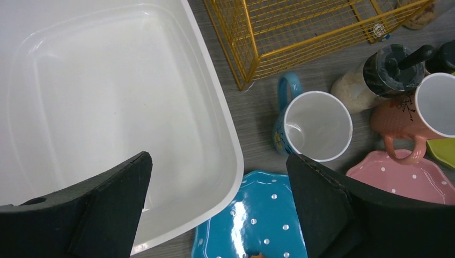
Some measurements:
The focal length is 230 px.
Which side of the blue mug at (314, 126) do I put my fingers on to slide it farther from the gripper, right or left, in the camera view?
left

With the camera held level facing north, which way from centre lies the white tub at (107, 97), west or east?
west

